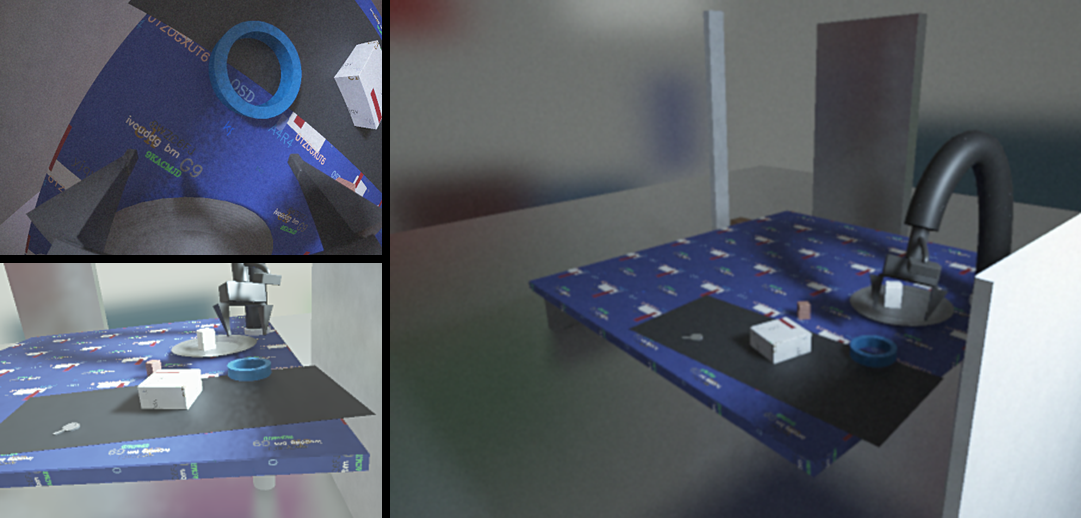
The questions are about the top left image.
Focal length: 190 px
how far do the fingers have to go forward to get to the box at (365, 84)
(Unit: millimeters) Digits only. 80
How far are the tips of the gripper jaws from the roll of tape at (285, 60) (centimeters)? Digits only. 13.9
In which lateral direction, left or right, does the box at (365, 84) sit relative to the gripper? right
